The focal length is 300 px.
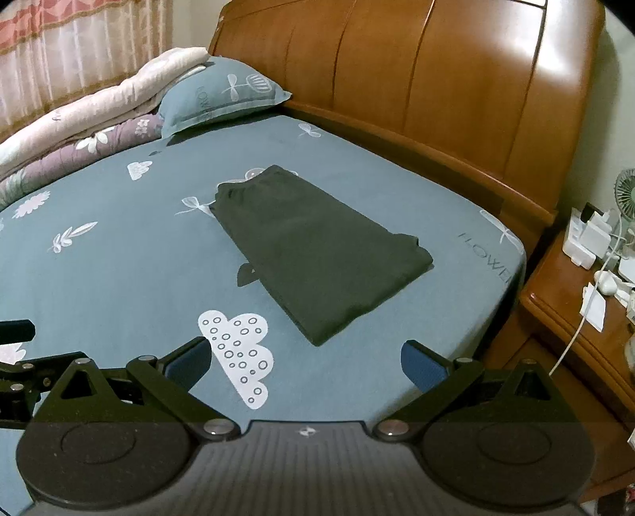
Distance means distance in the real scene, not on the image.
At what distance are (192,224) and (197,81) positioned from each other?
2.044 ft

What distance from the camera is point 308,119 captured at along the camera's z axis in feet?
2.693

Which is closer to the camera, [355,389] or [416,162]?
[355,389]

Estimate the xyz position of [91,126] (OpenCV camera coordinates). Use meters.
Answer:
(-0.700, -0.478, 0.678)

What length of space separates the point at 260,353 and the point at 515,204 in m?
0.482

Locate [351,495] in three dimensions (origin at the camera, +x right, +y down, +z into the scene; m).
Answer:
(0.007, 0.037, 0.039)

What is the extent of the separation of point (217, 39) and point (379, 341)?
1.690 m

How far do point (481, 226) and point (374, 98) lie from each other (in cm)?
39.7

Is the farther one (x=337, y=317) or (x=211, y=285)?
(x=211, y=285)

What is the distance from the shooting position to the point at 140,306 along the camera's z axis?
13.05 inches

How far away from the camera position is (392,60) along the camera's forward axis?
0.521m

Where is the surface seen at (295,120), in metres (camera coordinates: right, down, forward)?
(-0.038, -0.490, 0.858)

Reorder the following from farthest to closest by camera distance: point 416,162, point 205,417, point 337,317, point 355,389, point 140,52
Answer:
point 140,52 → point 416,162 → point 337,317 → point 355,389 → point 205,417

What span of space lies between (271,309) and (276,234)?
10.8 cm

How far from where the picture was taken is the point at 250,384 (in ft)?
0.889

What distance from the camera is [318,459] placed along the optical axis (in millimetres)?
49

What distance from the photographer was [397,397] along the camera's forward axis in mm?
259

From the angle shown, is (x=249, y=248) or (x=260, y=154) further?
(x=260, y=154)

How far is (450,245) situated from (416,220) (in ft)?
0.247

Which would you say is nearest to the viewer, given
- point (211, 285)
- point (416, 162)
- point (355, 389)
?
point (355, 389)

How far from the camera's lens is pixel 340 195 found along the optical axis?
51.2cm

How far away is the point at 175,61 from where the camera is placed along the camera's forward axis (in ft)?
2.369

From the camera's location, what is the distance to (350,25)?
567mm
